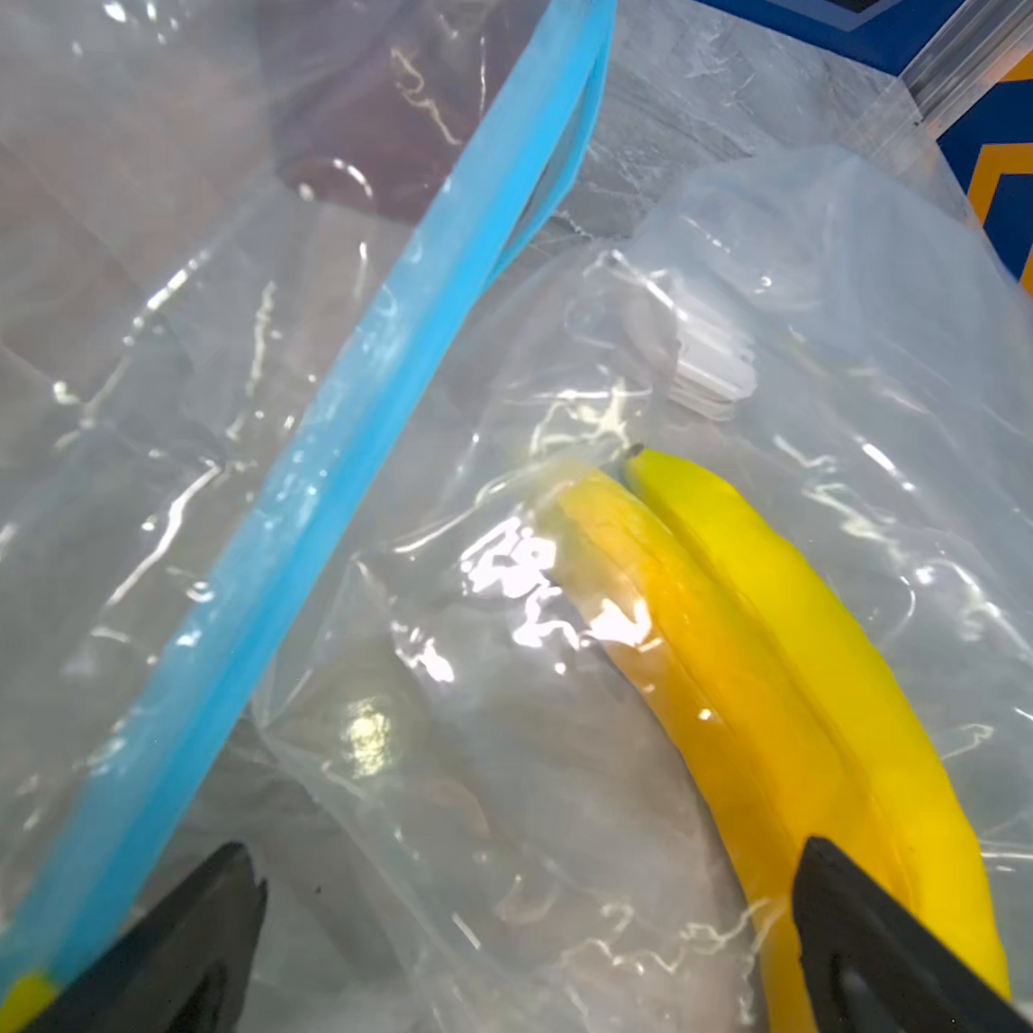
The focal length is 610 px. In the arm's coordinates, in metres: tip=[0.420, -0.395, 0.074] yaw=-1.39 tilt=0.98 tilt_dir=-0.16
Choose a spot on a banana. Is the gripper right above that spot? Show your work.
Banana: pixel (756, 669)
Spot straight below the gripper: (430, 859)
Offset right in the image ≈ 0.078 m
Offset up in the image ≈ 0.041 m
Image right, in the arm's axes = (cos(yaw), sin(yaw)) = (cos(-1.39), sin(-1.39)) = (0.180, -0.984)
Image up, in the arm's axes = (-sin(yaw), cos(yaw)) = (0.984, 0.180)
Move = offset right · image right + offset up · image up = 0.078 · (0.180, -0.984) + 0.041 · (0.984, 0.180) = (0.054, -0.069) m
Target = tip + move = (0.420, -0.395) + (0.054, -0.069) = (0.474, -0.464) m
Distance to move = √(0.054² + (-0.069)²) = 0.088 m
Lined up (within 0.02 m)? 0.088 ≥ 0.02, so no
